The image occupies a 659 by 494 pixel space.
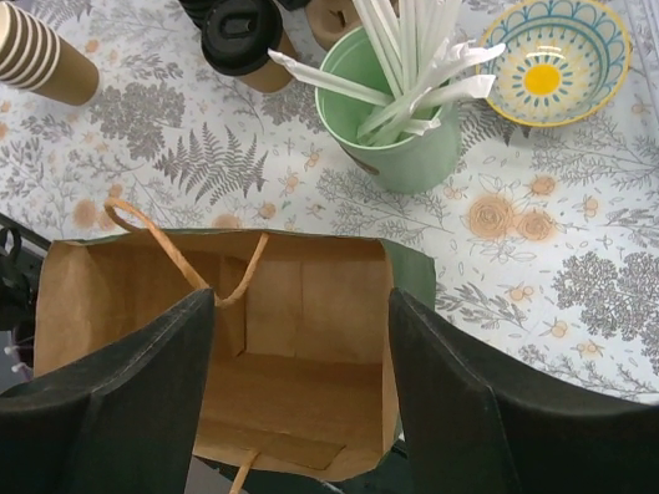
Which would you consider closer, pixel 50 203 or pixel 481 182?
pixel 481 182

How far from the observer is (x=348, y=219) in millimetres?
526

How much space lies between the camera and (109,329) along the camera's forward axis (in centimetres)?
33.8

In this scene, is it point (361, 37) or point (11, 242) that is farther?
point (11, 242)

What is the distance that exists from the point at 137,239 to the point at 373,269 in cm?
24.1

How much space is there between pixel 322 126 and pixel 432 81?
8.85 inches

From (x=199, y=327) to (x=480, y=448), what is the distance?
7.7 centimetres

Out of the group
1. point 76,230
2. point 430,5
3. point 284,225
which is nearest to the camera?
point 430,5

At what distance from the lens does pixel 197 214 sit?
581 millimetres

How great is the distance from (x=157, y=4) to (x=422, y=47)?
1.445ft

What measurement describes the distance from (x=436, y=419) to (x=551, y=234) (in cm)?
41.9

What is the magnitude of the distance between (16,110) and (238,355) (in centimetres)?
51.5

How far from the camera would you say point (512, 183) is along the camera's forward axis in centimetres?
48.2

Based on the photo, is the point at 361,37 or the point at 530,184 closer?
the point at 361,37

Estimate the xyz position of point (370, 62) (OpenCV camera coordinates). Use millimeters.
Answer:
(35, -156, 412)

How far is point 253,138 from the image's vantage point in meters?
0.570

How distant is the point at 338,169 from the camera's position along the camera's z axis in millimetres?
536

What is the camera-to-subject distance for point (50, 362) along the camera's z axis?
0.976 feet

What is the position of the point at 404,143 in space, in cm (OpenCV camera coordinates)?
(5.5, -7.6, 36.1)

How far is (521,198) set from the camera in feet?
1.570

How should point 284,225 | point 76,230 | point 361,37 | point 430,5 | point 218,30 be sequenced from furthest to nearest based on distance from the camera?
point 76,230
point 284,225
point 218,30
point 361,37
point 430,5

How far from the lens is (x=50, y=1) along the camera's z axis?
0.697 meters

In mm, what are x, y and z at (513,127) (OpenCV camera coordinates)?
(181, -118, 488)
